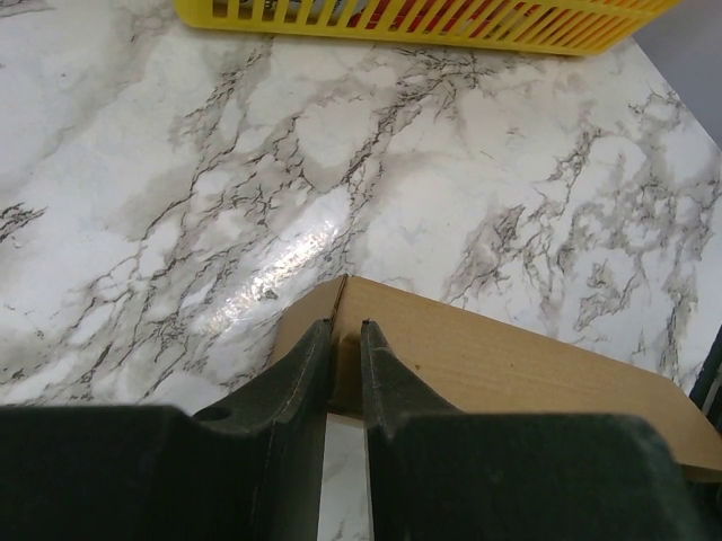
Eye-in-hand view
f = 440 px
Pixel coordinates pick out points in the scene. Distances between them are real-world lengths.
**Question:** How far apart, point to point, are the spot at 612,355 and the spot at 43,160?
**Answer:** ~38.6 centimetres

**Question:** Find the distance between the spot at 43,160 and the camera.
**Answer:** ~21.9 centimetres

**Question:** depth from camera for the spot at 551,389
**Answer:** ~17.2 centimetres

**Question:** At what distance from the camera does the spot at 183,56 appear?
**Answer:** ~26.4 centimetres

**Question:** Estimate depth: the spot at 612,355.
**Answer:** ~33.4 centimetres

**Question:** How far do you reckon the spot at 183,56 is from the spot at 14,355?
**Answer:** ~18.7 centimetres

